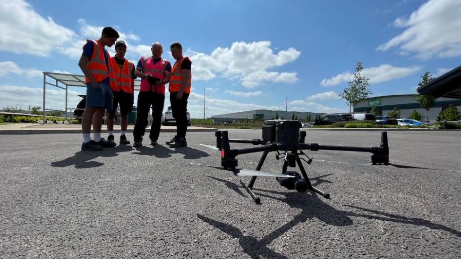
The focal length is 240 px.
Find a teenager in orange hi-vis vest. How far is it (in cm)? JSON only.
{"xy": [97, 87], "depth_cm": 346.3}
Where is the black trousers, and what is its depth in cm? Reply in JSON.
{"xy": [144, 112], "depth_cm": 410.5}
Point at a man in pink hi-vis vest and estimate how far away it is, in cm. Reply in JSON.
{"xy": [150, 93], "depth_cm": 407.1}
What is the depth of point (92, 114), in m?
3.52
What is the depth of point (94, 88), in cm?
347.1
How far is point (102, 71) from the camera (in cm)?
354.0
